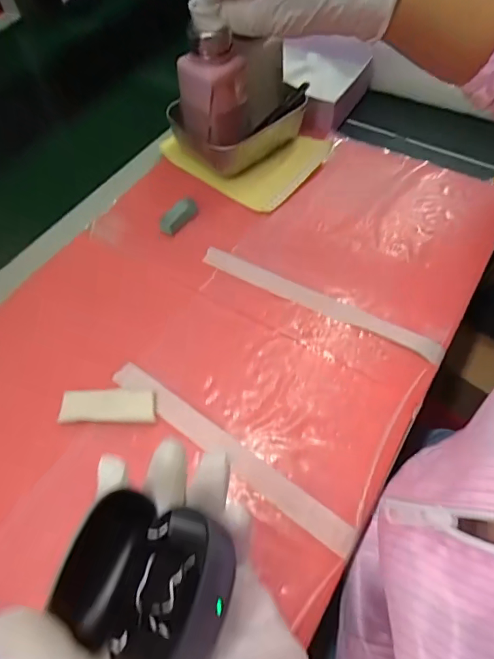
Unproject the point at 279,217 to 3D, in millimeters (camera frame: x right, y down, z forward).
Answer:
(31, -108, 428)

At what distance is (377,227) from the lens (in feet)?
1.397

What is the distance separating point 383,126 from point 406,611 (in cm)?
49.6

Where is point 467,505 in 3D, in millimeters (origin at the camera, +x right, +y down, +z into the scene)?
(94, 75, 189)

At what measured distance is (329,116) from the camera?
19.50 inches

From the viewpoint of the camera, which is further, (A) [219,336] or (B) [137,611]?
(A) [219,336]

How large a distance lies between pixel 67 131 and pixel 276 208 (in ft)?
2.290

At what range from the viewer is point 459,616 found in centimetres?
17.9

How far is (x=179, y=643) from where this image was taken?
0.510 ft

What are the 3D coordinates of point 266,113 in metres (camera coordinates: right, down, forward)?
(0.020, -0.222, 0.454)

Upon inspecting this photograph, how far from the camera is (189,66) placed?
39.2cm

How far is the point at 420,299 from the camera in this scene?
37.9cm

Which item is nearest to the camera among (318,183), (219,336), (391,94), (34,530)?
(34,530)

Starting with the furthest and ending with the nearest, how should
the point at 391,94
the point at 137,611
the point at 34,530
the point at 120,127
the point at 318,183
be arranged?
the point at 120,127
the point at 391,94
the point at 318,183
the point at 34,530
the point at 137,611

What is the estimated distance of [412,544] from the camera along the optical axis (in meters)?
0.201

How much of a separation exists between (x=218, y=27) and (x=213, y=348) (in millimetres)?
266

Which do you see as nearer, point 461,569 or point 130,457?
point 461,569

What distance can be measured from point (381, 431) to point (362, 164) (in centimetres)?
28.9

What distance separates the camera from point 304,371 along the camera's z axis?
346 millimetres

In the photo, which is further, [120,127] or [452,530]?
[120,127]

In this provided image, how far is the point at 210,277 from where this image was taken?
39.6 centimetres

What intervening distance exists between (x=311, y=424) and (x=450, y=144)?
1.211 ft

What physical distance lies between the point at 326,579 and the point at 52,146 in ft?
3.236
